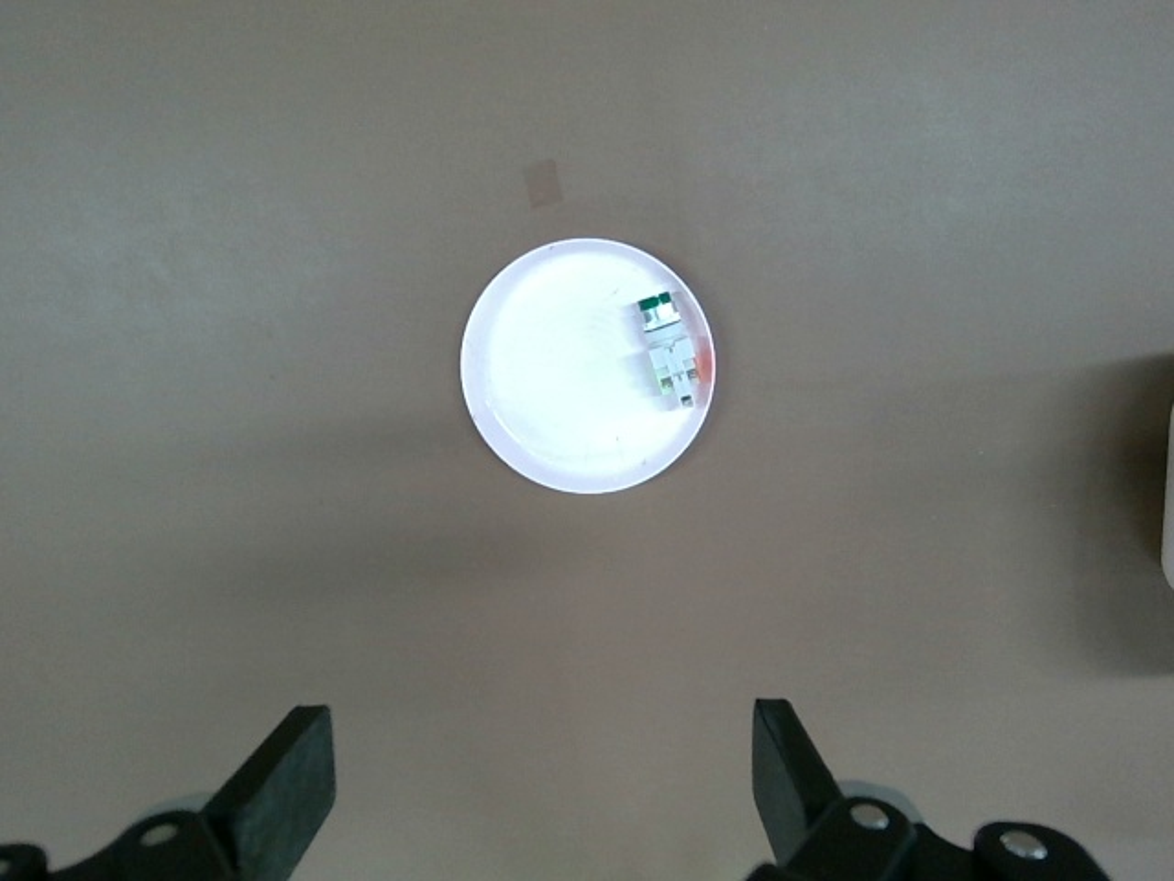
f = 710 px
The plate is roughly 183 millimeters across.
